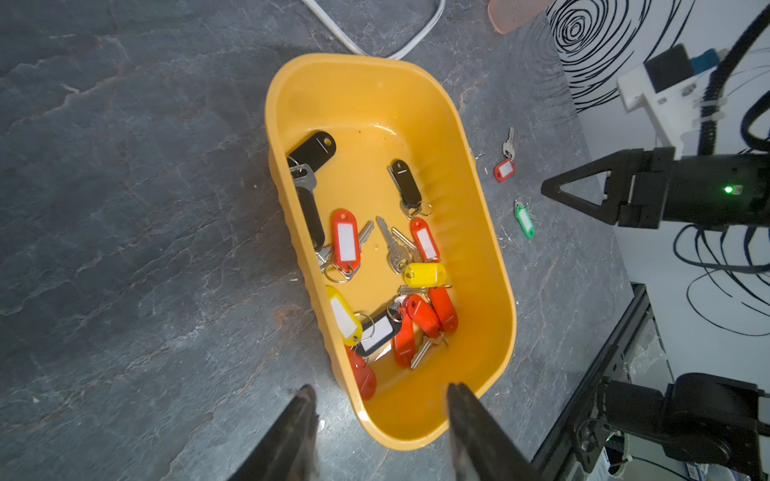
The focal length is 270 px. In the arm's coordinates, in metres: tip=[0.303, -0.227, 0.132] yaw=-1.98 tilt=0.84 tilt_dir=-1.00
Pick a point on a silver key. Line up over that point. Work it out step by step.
Silver key: pixel (397, 251)
Going straight down, the gripper lands at: (293, 346)
Offset right in the picture: about 0.089 m
Offset up in the picture: about 0.074 m
Picture right, in the arm's axes = (cos(yaw), sin(yaw)) = (cos(-1.98), sin(-1.98)) = (-0.398, -0.917)
Picture up, in the arm's axes = (-sin(yaw), cos(yaw)) = (0.917, -0.398)
Move = offset right * picture right + offset up * picture up = 0.089 * (-0.398, -0.917) + 0.074 * (0.917, -0.398) = (0.032, -0.111) m
Target = tip + move = (0.303, -0.227) + (0.032, -0.111) = (0.335, -0.338) m
Length of the move = sqrt(0.032^2 + (-0.111)^2) = 0.116 m
Lined up before moving (within 0.02 m)? 0.116 >= 0.02, so no
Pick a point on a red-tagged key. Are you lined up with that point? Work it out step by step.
Red-tagged key: pixel (343, 221)
Going straight down, the gripper lands at: (293, 346)
Offset right in the picture: about 0.032 m
Offset up in the picture: about 0.092 m
Picture right, in the arm's axes = (cos(yaw), sin(yaw)) = (cos(-1.98), sin(-1.98)) = (-0.398, -0.917)
Picture up, in the arm's axes = (-sin(yaw), cos(yaw)) = (0.917, -0.398)
Move = offset right * picture right + offset up * picture up = 0.032 * (-0.398, -0.917) + 0.092 * (0.917, -0.398) = (0.072, -0.066) m
Target = tip + move = (0.303, -0.227) + (0.072, -0.066) = (0.375, -0.293) m
Length of the move = sqrt(0.072^2 + (-0.066)^2) = 0.098 m
Lined up (within 0.02 m)? 0.098 >= 0.02, so no
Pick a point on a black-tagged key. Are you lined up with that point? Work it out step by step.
Black-tagged key: pixel (399, 169)
Going straight down, the gripper lands at: (293, 346)
Offset right in the picture: about 0.091 m
Offset up in the picture: about 0.152 m
Picture right, in the arm's axes = (cos(yaw), sin(yaw)) = (cos(-1.98), sin(-1.98)) = (-0.398, -0.917)
Picture up, in the arm's axes = (-sin(yaw), cos(yaw)) = (0.917, -0.398)
Move = offset right * picture right + offset up * picture up = 0.091 * (-0.398, -0.917) + 0.152 * (0.917, -0.398) = (0.103, -0.144) m
Target = tip + move = (0.303, -0.227) + (0.103, -0.144) = (0.406, -0.371) m
Length of the move = sqrt(0.103^2 + (-0.144)^2) = 0.177 m
Lined up (within 0.02 m)? 0.177 >= 0.02, so no
